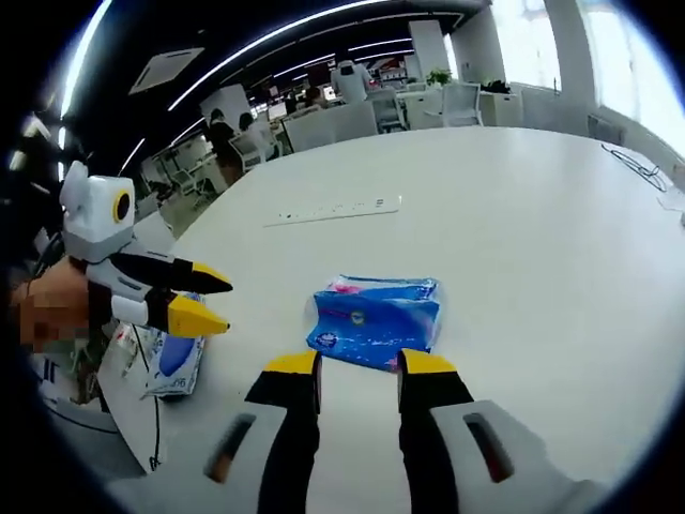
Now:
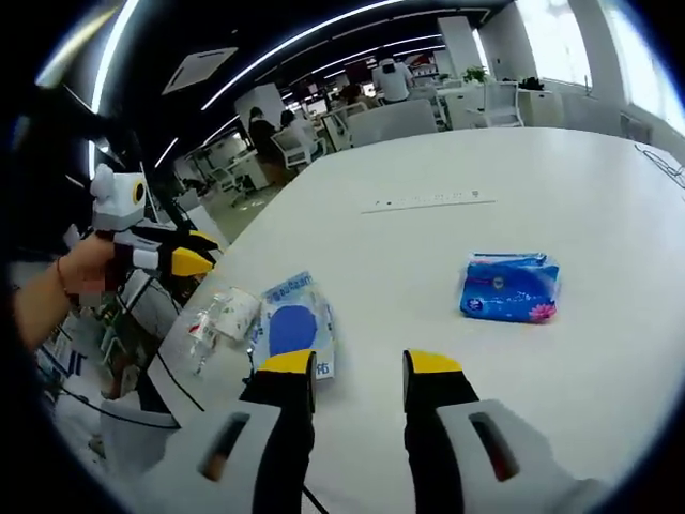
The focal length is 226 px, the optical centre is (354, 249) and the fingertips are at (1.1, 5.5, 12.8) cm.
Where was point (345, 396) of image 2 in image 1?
[202, 414]
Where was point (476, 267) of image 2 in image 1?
[326, 297]
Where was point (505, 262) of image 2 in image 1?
[376, 291]
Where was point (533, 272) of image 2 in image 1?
[405, 308]
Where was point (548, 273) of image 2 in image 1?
[426, 310]
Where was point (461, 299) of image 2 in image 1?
[312, 331]
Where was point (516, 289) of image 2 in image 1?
[381, 327]
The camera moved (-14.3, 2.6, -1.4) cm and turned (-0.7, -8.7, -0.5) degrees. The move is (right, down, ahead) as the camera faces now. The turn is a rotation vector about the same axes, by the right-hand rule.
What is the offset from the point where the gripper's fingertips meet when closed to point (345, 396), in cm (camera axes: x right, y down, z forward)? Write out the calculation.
Same point in image 1: (202, 414)
Lens distortion: too large to triangulate
Depth ~ 21.9 cm
Right of the camera ~ -1.1 cm
Down from the camera ~ 16.9 cm
Offset = (right, down, depth) - fingertips = (-1.1, 16.9, 21.9) - (1.1, 5.5, 12.8) = (-2.2, 11.4, 9.1) cm
Would closing now pinch that exact spot? no
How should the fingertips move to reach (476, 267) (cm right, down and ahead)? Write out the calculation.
Same point in image 1: (326, 297)
Lens distortion: too large to triangulate
Depth ~ 24.7 cm
Right of the camera ~ 14.9 cm
Down from the camera ~ 2.2 cm
Offset = (right, down, depth) - fingertips = (14.9, 2.2, 24.7) - (1.1, 5.5, 12.8) = (13.8, -3.3, 11.9) cm
Would closing now pinch that exact spot? no
